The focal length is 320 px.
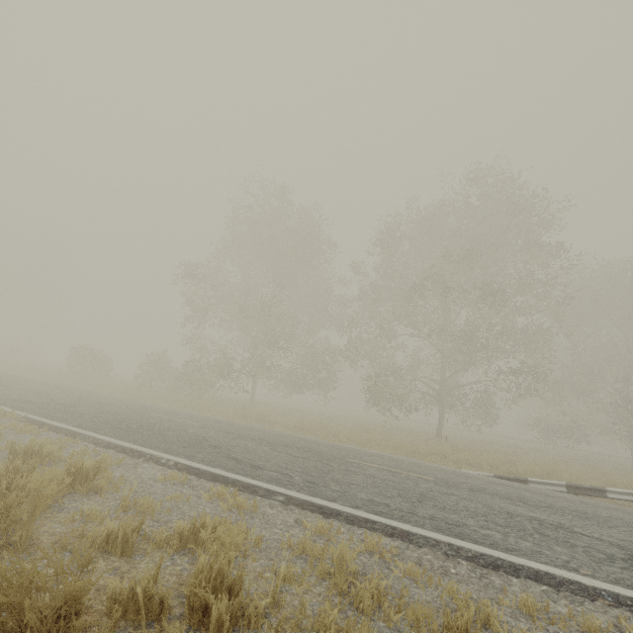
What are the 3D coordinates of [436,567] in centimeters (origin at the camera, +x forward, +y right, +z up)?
(396, 150, -314)

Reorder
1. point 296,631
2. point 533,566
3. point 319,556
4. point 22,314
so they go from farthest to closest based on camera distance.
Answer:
point 22,314, point 533,566, point 319,556, point 296,631

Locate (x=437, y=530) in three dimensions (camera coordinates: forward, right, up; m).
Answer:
(4.75, 1.82, -3.22)

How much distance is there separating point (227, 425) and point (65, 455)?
595cm

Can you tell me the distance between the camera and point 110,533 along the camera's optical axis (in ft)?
10.7

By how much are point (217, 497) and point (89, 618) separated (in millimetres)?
2814

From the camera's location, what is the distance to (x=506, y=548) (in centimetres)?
448

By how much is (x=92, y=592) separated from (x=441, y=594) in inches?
129

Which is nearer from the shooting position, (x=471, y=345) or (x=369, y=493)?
(x=369, y=493)

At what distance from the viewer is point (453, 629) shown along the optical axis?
240cm

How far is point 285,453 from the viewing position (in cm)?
818

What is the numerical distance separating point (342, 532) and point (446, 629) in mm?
2139

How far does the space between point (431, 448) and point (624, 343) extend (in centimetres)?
2324

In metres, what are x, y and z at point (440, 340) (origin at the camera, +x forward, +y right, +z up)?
(18.48, 7.25, -1.42)

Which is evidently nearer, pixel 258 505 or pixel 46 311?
pixel 258 505

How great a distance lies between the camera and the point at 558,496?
8656 mm

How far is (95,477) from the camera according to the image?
4730 millimetres

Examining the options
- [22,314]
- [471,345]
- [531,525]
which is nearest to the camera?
[531,525]

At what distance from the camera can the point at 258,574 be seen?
10.4ft

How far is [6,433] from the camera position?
6.84 meters

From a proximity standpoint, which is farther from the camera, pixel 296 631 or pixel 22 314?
pixel 22 314

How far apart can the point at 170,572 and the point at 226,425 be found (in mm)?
8871
